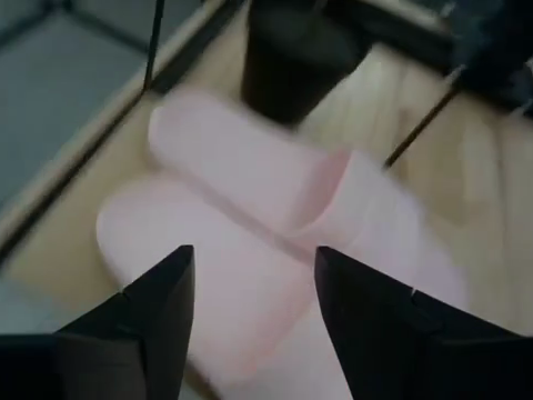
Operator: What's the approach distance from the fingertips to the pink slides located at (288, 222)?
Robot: 10.8 centimeters
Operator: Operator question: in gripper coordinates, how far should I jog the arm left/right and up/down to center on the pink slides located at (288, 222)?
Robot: 2.9 centimeters right, 3.1 centimeters down
